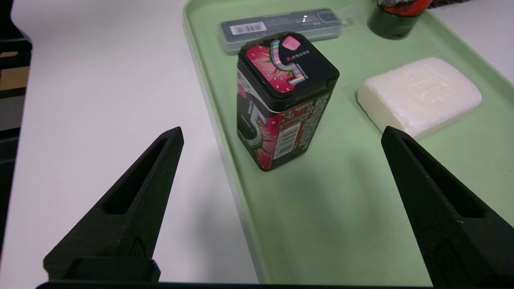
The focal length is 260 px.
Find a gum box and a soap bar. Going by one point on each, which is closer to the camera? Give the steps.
Gum box: pixel (283, 100), depth: about 12.4 cm
Soap bar: pixel (419, 94), depth: about 21.0 cm
Comparison: 12.4 < 21.0
Closer: gum box
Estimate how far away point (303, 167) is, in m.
0.198
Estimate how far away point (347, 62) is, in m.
0.271
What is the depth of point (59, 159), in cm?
18.0
